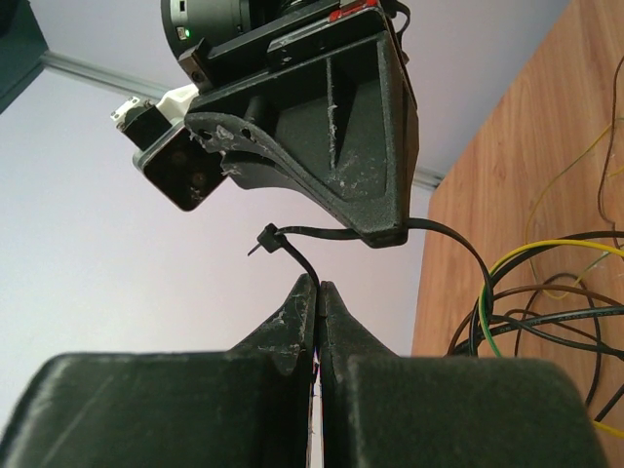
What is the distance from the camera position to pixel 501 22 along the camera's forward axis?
580 millimetres

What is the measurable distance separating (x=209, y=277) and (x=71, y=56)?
0.677 m

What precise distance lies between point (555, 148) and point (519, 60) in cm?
28.5

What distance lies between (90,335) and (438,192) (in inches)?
27.95

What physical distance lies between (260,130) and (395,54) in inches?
2.42

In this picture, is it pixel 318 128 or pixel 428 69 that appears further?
pixel 428 69

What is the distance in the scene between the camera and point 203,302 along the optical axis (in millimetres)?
680

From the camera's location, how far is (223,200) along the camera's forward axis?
31.32 inches

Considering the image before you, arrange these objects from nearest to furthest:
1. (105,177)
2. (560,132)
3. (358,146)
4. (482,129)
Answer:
(358,146) < (560,132) < (482,129) < (105,177)

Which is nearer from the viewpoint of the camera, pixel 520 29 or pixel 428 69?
pixel 520 29

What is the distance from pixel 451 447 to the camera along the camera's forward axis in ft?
0.096

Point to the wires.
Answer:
(546, 292)

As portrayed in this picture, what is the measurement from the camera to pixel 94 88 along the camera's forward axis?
2.979 feet

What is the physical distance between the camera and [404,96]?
0.156 m

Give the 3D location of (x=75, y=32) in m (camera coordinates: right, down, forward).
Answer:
(-0.546, -0.461, 0.846)

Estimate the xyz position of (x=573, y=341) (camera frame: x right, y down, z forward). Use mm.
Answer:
(205, 83, 302)

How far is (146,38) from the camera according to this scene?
79.8cm

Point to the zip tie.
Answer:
(271, 238)

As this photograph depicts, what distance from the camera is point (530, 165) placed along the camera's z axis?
1.500ft
